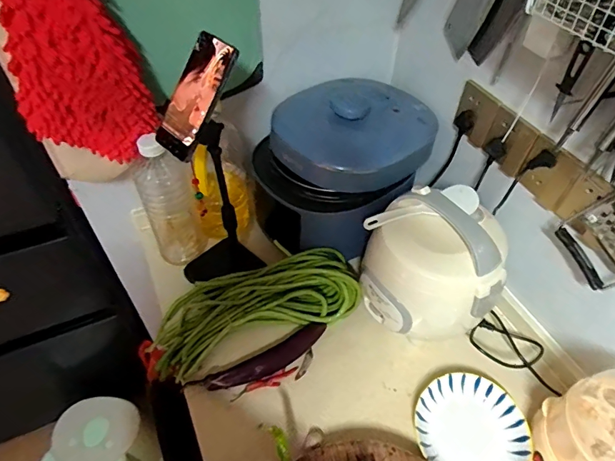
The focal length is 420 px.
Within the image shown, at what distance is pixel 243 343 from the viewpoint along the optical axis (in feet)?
2.36

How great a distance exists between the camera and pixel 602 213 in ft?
1.73

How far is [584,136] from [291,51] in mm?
521

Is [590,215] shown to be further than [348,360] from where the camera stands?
No

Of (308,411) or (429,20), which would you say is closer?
(308,411)

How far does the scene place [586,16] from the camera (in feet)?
1.19

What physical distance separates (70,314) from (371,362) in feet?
2.61

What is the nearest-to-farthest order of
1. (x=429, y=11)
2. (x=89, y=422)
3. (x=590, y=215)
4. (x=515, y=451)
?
(x=590, y=215)
(x=515, y=451)
(x=429, y=11)
(x=89, y=422)

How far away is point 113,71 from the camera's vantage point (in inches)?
22.85

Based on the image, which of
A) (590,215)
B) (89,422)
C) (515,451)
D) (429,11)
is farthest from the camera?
(89,422)

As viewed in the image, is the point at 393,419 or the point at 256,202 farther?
the point at 256,202

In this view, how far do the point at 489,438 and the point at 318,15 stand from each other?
2.564ft

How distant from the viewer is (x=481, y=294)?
592 millimetres

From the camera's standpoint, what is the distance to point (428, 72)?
31.07 inches

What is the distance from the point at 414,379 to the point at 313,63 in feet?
2.03

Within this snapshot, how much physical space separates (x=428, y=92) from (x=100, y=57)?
1.862 ft

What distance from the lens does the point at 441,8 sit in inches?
27.76

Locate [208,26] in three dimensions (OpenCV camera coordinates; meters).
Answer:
(-0.212, -0.445, 0.927)

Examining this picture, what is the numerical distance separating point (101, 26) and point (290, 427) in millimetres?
620

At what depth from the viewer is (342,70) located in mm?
849

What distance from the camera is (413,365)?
2.318 ft

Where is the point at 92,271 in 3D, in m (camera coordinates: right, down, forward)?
(-0.507, 0.098, 1.031)

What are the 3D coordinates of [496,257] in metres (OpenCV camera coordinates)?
(0.293, 0.043, 0.621)
